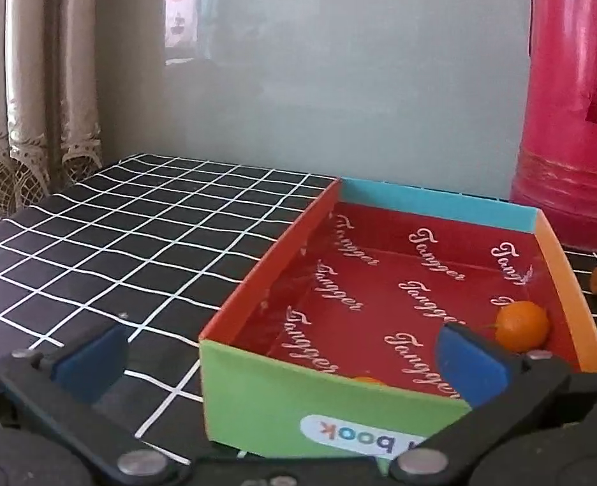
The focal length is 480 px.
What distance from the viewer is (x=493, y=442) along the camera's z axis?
0.215ft

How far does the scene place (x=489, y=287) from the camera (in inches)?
13.36

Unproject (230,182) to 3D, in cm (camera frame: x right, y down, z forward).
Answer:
(-7.9, -6.9, 54.8)

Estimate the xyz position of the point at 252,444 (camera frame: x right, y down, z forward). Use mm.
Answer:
(-19, 86, 189)

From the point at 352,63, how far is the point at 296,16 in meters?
0.095

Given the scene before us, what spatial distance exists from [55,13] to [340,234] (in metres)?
0.499

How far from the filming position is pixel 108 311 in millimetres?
287

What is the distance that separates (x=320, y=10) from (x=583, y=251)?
1.370 ft

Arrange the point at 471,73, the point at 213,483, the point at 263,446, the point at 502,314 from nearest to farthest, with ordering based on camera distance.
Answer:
the point at 213,483 → the point at 263,446 → the point at 502,314 → the point at 471,73

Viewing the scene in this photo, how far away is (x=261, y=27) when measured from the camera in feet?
1.895

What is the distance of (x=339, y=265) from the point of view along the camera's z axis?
36.5 cm

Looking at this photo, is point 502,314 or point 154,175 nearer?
point 502,314

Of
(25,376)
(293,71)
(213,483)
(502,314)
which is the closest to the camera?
(213,483)

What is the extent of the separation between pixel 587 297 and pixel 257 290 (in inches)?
10.55

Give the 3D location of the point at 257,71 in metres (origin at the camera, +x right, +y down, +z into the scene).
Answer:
(-0.053, -0.226, 0.600)

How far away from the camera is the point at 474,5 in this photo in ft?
1.618

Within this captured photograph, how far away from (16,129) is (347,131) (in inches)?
17.40

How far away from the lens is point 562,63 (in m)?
0.376

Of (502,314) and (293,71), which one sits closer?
(502,314)

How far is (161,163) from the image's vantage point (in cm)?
61.1

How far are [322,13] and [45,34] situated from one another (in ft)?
1.240

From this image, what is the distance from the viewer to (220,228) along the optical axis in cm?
42.1

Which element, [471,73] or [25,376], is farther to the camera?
[471,73]
